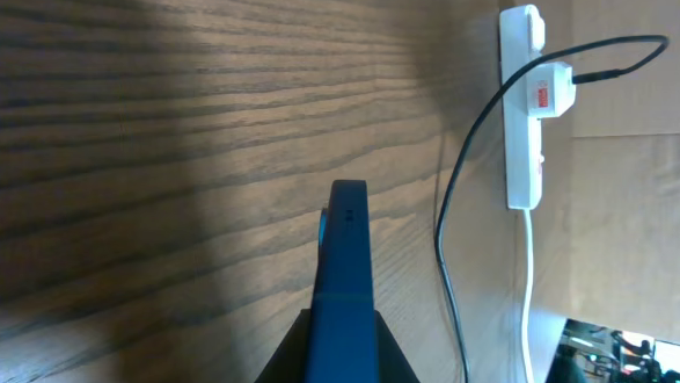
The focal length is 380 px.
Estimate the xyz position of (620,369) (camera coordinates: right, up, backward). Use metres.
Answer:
(1.371, -0.870, -1.792)

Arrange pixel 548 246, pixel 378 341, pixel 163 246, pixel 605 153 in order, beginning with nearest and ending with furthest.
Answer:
pixel 378 341 < pixel 163 246 < pixel 548 246 < pixel 605 153

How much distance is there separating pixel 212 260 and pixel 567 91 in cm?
35.6

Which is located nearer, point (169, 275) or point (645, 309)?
point (169, 275)

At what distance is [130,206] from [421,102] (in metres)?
0.193

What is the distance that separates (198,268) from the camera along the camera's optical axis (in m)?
0.132

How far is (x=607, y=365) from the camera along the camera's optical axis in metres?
1.822

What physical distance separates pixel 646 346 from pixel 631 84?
1.698m

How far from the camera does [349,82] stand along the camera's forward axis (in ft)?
0.634

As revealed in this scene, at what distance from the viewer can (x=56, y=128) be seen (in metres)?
0.099

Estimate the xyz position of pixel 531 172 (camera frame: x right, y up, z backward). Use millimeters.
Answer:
(199, 20, -388)

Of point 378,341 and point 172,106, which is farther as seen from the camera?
point 172,106

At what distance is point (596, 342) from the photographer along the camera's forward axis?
1.840 meters

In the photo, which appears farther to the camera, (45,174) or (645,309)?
(645,309)

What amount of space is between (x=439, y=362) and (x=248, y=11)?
10.92 inches

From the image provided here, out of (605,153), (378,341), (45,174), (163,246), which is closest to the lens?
(378,341)

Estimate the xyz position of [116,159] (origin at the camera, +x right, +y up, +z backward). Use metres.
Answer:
(-0.065, 0.009, -0.111)

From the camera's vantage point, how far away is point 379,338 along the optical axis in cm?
7.3

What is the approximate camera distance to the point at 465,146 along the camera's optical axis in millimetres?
310

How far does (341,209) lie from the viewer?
10.6cm

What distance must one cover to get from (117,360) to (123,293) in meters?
0.020

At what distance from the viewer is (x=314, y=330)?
0.226ft
